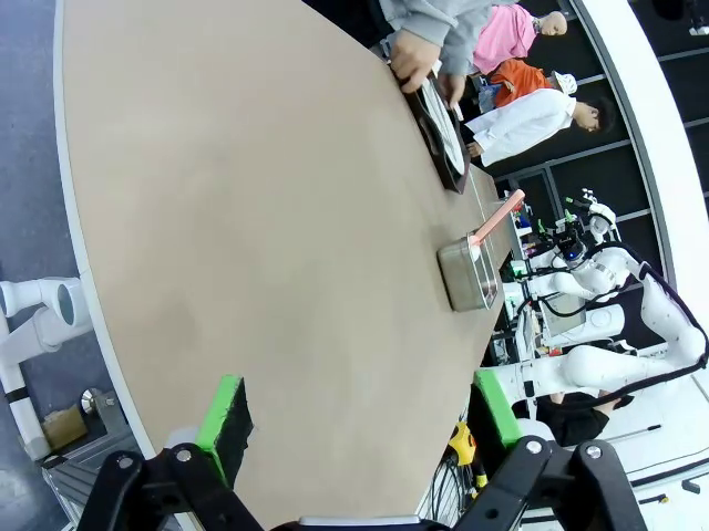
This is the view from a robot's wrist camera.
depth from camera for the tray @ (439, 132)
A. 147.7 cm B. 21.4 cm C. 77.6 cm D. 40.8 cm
C.
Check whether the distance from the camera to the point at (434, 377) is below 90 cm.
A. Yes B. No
A.
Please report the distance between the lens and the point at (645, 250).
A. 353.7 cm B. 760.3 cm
A.
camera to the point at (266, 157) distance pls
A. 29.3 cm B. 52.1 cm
A.
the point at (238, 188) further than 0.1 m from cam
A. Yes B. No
A.
